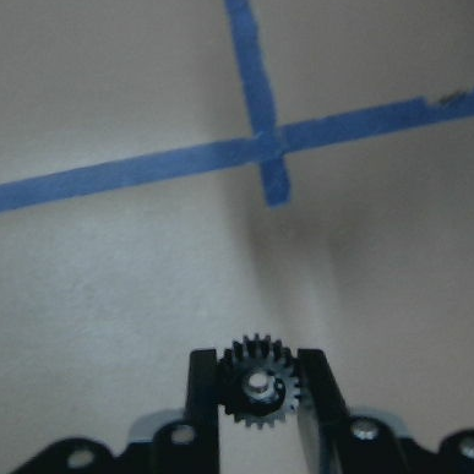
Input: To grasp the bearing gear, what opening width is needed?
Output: 1.9 cm
